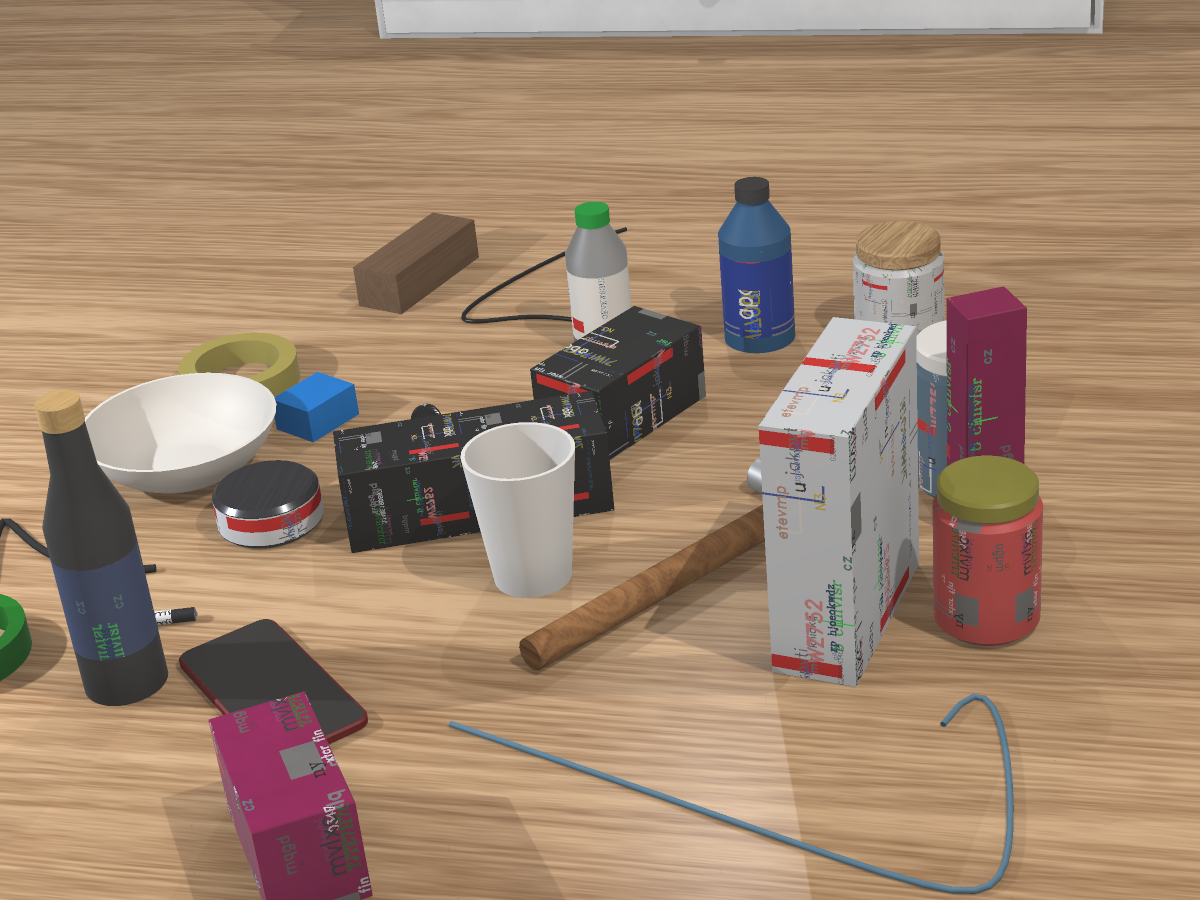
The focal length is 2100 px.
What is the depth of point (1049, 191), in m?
2.100
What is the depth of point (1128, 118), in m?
2.245
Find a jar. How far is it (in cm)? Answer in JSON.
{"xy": [987, 550], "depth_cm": 140.7}
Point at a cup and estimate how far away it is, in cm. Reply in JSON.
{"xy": [524, 506], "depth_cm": 150.3}
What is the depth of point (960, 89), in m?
2.359
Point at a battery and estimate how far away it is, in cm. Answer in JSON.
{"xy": [176, 616], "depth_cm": 156.0}
